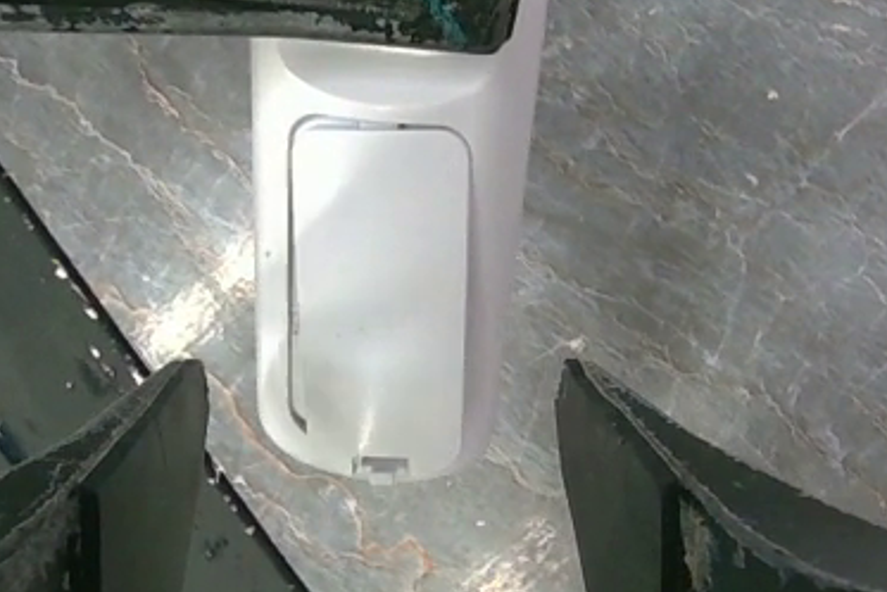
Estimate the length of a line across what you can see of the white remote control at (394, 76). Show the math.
Physical span ≈ 4.3 cm
Endpoints: (253, 60), (534, 93)
Apparent span = √((534 - 253)² + (93 - 60)²) = 283 px
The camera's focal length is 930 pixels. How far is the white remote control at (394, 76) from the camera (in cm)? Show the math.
Distance = focal length × physical span / apparent span = 930 × 4.3 / 283 = 14.1 cm
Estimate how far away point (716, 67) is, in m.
0.28
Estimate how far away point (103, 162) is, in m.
0.33
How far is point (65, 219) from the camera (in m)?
0.34
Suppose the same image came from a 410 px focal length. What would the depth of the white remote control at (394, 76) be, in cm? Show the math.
Distance = focal length × physical span / apparent span = 410 × 4.3 / 283 = 6.2 cm
